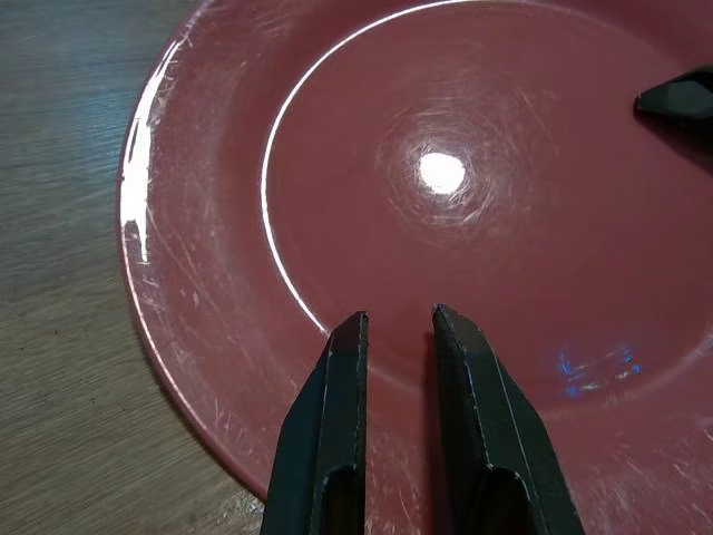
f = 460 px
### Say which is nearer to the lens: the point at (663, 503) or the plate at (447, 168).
The point at (663, 503)

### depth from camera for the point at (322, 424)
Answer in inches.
~2.8 in

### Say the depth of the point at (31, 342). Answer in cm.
~11.5 cm

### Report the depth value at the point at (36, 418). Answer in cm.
~10.7 cm

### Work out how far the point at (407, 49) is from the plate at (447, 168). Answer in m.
~0.047 m

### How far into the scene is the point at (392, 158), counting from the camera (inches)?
~5.2 in

